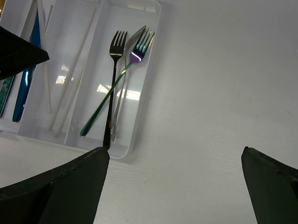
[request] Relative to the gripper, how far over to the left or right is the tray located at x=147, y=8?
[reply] left 48 mm
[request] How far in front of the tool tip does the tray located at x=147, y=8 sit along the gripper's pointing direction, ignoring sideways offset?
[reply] 326 mm
